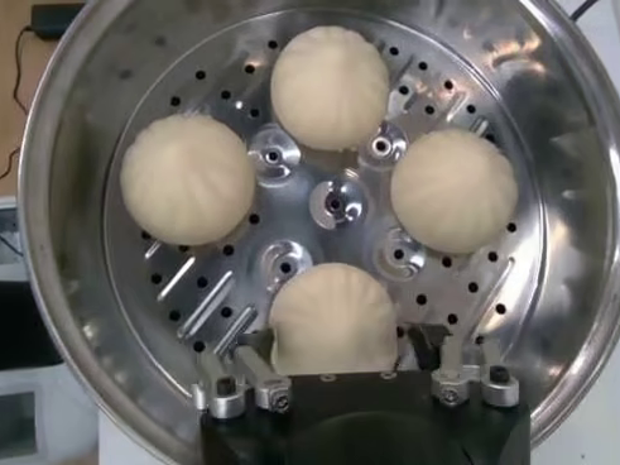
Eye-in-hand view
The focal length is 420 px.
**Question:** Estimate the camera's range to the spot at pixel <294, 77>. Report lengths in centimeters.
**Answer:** 24.3 centimeters.

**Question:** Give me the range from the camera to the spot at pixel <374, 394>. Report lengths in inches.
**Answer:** 5.9 inches.

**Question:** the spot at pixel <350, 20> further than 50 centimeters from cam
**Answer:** No.

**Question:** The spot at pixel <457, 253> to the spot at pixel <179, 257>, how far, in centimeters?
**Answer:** 17.0 centimeters.

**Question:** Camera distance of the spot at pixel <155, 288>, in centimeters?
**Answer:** 24.8 centimeters.

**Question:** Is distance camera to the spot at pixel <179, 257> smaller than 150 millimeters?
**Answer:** No.

